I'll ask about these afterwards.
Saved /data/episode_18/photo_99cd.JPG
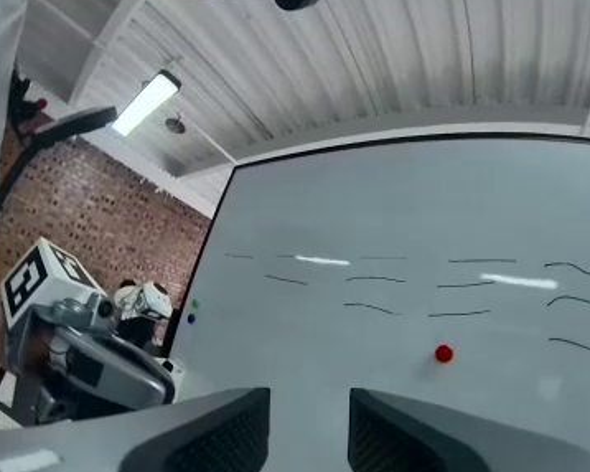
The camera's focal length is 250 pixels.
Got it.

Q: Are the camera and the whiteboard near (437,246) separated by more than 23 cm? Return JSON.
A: {"value": true}
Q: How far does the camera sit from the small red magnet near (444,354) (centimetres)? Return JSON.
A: {"value_cm": 35.1}
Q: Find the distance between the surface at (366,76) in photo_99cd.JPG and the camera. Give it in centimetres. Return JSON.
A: {"value_cm": 166.3}
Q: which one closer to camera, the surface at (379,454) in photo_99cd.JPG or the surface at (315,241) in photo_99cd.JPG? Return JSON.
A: {"value": "surface at (379,454) in photo_99cd.JPG"}
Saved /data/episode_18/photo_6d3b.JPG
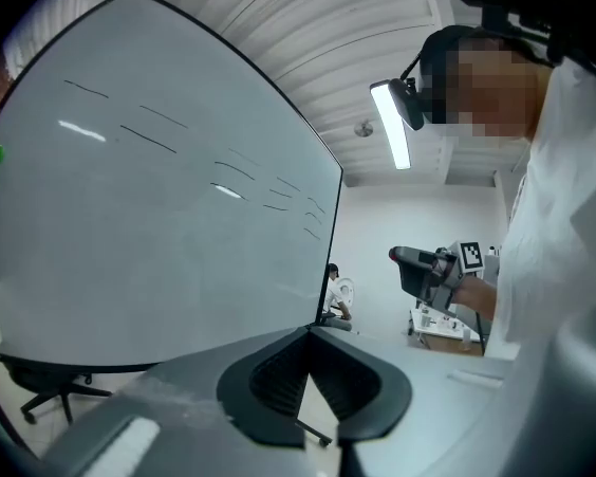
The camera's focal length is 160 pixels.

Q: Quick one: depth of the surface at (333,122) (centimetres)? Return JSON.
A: {"value_cm": 180.3}
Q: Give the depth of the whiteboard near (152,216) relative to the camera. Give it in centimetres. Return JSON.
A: {"value_cm": 25.2}
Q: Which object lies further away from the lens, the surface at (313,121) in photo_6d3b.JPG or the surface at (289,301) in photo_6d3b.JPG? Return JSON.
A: {"value": "surface at (313,121) in photo_6d3b.JPG"}
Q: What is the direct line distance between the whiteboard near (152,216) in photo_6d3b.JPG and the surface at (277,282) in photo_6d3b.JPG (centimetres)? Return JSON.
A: {"value_cm": 40.8}
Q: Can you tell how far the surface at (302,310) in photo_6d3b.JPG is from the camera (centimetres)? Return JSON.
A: {"value_cm": 66.4}
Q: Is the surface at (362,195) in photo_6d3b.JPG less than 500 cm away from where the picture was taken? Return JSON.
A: {"value": true}
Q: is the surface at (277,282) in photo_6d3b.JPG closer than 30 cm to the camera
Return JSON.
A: {"value": false}
